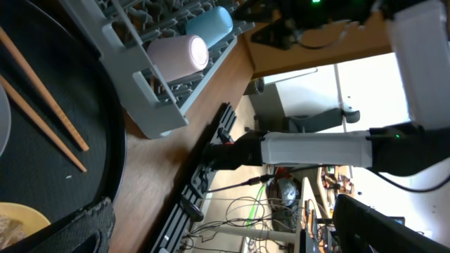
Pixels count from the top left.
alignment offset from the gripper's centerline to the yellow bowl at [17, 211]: 22.0 cm left / 11.4 cm down
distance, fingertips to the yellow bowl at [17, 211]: 26.9 cm
